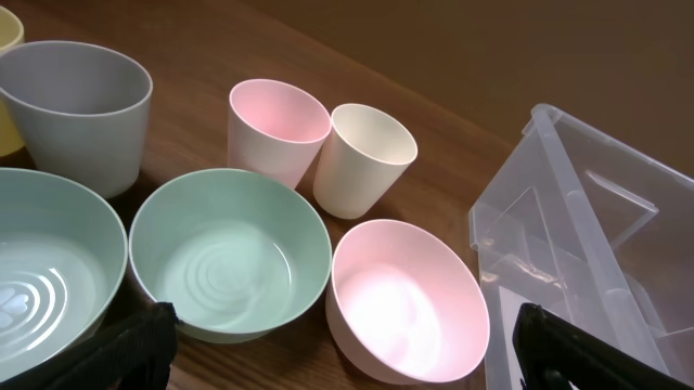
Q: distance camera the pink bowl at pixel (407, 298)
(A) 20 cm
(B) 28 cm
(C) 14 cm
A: (B)
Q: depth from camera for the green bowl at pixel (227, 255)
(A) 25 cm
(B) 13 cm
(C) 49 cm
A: (A)
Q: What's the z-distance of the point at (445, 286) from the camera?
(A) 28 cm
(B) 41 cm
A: (A)
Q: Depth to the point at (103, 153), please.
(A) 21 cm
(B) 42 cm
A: (A)
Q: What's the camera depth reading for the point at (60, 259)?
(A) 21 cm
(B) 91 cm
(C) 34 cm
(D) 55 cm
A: (A)
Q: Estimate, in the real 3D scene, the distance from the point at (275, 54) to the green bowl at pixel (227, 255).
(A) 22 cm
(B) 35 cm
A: (B)
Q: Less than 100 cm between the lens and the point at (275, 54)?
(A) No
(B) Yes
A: (B)
